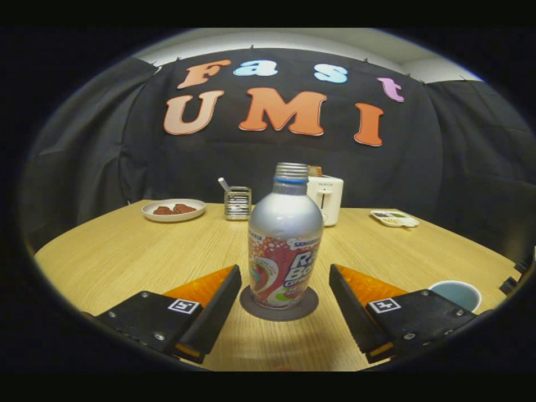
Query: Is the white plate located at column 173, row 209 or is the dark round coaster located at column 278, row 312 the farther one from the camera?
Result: The white plate is further away.
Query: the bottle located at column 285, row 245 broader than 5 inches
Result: No.
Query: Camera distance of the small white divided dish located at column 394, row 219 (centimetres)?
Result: The camera is 51.1 centimetres from the small white divided dish located at column 394, row 219.
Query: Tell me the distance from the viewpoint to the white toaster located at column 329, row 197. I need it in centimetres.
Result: Roughly 46.8 centimetres.
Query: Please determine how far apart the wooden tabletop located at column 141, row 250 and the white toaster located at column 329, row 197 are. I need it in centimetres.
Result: Just about 45.6 centimetres.
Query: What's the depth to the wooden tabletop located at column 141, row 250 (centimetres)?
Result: Somewhere near 26.1 centimetres.
